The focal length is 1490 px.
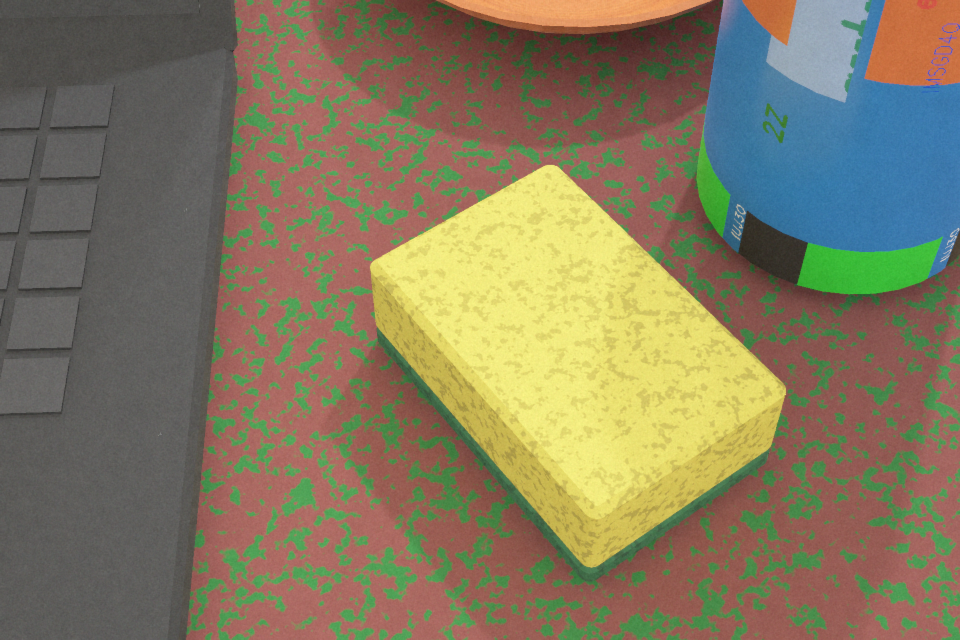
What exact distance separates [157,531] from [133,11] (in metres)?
0.166

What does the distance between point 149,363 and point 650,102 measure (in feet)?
0.544

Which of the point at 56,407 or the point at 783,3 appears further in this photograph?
the point at 56,407

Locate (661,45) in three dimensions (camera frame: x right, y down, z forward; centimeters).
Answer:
(5.5, -8.3, 45.1)

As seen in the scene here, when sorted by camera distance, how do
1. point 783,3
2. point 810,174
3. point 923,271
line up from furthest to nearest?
point 923,271 → point 810,174 → point 783,3

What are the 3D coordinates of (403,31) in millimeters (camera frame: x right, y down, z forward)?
(-23, -88, 455)

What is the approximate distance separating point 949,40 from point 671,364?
0.303ft

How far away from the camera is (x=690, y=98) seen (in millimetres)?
437

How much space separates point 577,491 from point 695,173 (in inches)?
5.17

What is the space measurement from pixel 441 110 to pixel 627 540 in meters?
0.154

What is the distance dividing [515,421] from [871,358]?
105mm

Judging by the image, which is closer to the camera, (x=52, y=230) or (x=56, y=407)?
(x=56, y=407)

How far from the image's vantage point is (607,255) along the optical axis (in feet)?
1.182

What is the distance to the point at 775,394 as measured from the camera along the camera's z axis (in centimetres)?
33.7

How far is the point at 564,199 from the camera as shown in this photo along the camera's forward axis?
371mm

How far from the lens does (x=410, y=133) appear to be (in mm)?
430

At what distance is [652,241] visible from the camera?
40.5 centimetres

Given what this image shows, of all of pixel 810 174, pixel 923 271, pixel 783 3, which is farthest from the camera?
pixel 923 271

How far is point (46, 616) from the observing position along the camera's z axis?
12.84 inches

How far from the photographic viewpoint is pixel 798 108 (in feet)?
1.128

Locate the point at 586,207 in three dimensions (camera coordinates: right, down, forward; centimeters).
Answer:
(2.6, -2.8, 37.0)

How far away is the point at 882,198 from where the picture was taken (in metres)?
0.356

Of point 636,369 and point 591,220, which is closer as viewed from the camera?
point 636,369
